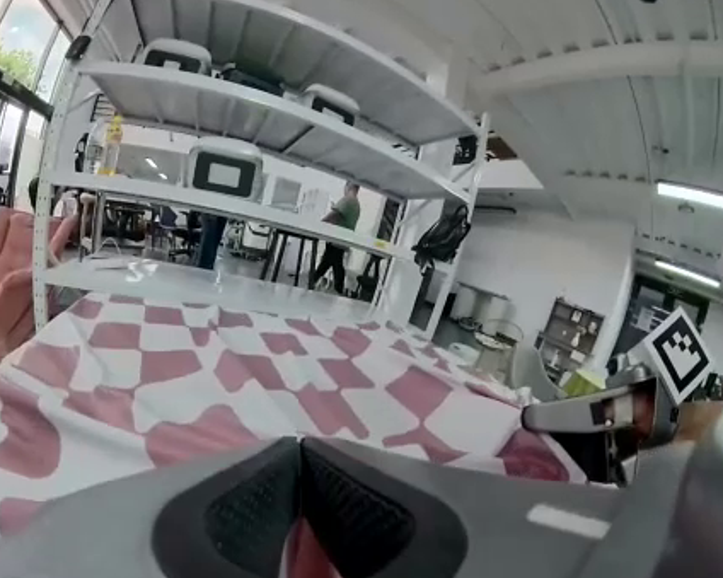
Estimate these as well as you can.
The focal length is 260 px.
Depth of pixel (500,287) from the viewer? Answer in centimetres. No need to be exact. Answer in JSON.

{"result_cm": 503}

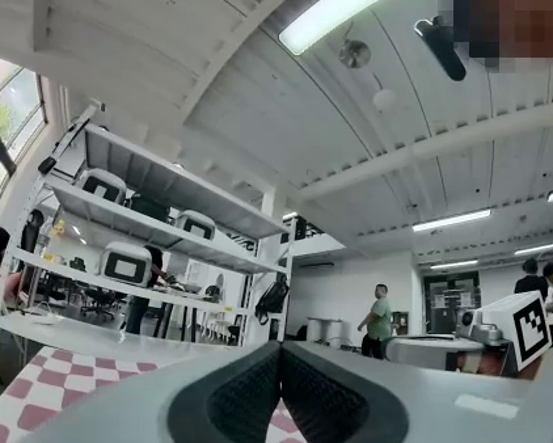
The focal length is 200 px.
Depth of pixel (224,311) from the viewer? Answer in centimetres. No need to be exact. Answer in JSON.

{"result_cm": 129}

